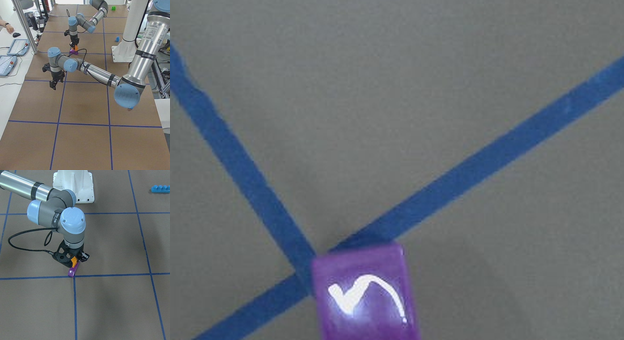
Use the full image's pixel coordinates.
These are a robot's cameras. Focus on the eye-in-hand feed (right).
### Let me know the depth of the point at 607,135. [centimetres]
roughly 22.3 centimetres

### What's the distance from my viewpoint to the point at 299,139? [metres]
roughly 0.218 metres

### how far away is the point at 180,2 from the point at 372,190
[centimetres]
roughly 9.6 centimetres

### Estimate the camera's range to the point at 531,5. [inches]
roughly 8.8 inches

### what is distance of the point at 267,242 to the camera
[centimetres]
roughly 21.5 centimetres

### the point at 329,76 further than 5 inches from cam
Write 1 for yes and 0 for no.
1

